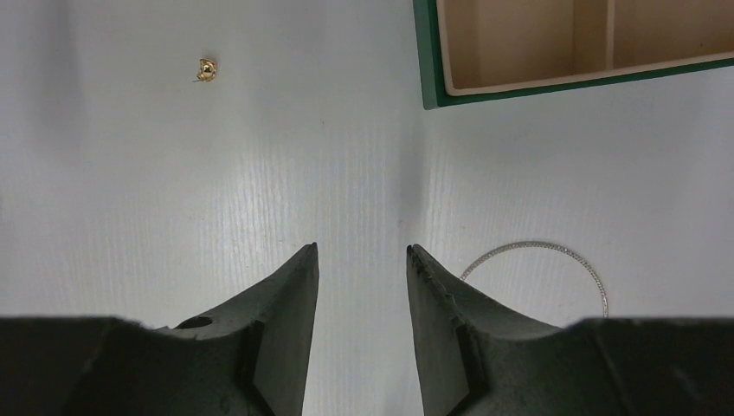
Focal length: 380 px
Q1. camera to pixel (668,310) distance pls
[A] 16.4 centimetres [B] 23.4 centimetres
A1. [B]

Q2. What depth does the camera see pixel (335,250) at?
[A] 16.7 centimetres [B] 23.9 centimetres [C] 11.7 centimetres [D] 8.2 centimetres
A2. [B]

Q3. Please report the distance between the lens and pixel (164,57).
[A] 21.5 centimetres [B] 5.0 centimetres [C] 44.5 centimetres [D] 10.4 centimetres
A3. [A]

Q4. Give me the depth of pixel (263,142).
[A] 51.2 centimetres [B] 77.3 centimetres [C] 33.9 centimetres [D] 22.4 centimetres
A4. [D]

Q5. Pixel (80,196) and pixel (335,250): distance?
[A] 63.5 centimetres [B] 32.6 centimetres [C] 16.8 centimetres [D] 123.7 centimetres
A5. [C]

